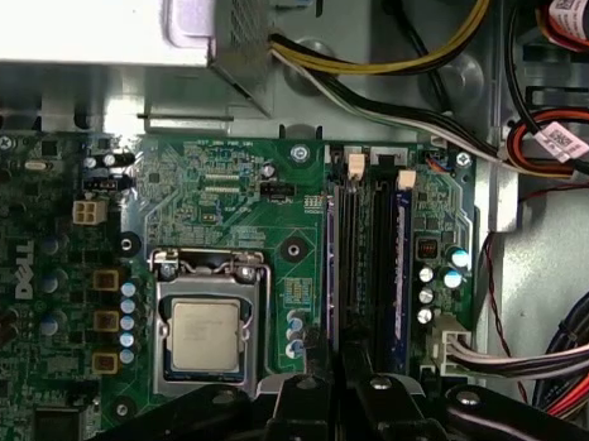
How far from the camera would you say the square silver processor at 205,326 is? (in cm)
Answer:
About 21.8 cm
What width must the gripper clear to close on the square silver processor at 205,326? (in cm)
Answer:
About 3.0 cm
